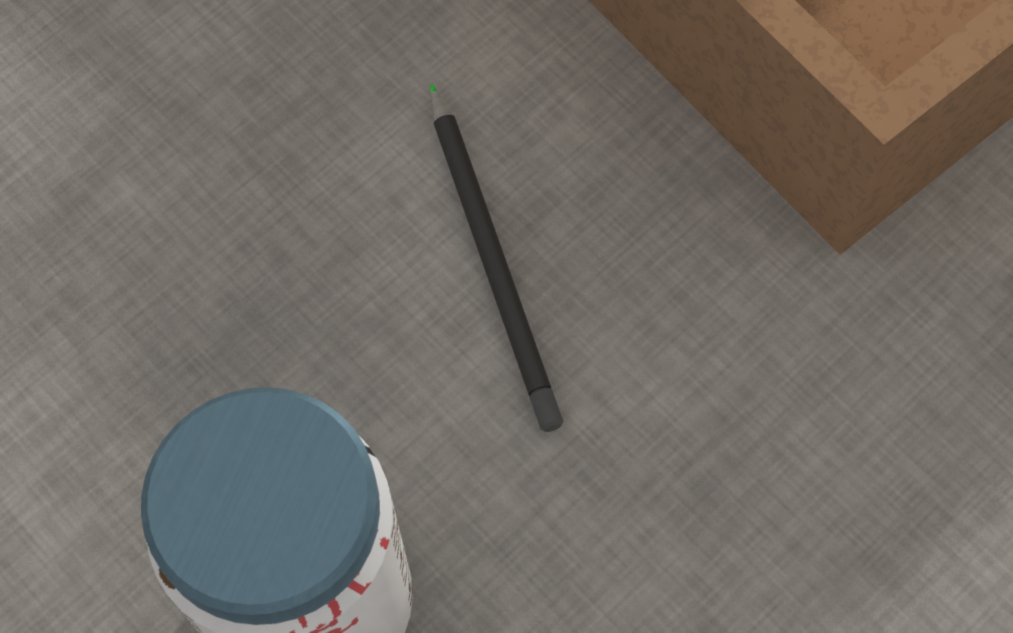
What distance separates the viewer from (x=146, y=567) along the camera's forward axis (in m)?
0.523

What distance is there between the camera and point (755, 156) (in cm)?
56.5

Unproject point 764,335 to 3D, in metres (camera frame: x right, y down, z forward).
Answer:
(0.081, 0.006, 0.549)

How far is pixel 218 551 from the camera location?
16.24 inches

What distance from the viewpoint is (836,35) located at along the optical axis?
23.09 inches

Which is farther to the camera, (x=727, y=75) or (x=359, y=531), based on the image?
(x=727, y=75)

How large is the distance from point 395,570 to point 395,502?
0.074m

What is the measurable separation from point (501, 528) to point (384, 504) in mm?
97

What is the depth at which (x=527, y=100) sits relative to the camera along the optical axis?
1.909 feet

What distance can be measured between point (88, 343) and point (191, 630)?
0.099m

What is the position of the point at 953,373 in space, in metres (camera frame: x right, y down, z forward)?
(0.139, 0.018, 0.543)

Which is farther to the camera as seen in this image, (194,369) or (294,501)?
(194,369)

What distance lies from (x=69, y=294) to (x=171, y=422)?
2.21 inches

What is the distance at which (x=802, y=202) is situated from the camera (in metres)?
0.557

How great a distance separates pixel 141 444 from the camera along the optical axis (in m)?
0.537

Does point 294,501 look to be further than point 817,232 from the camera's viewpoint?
No

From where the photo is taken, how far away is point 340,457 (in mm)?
421
